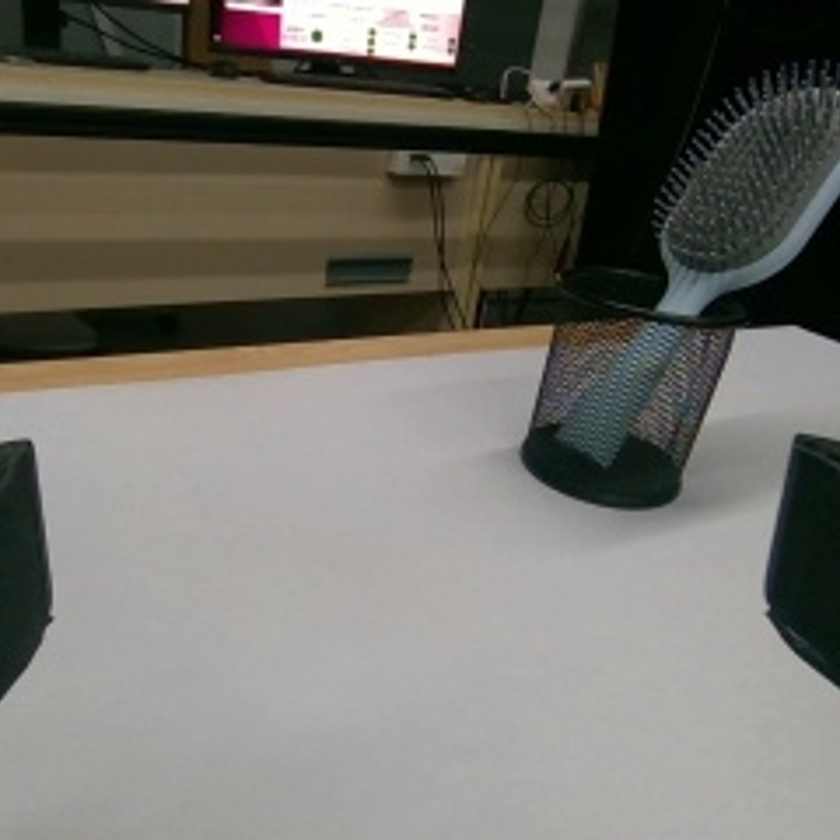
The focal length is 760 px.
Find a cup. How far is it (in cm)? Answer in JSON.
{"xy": [638, 358], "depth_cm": 34.0}
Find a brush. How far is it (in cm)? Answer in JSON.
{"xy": [775, 152], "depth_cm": 35.7}
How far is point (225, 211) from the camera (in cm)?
148.5
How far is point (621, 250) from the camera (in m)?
1.54
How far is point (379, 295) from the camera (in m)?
1.86
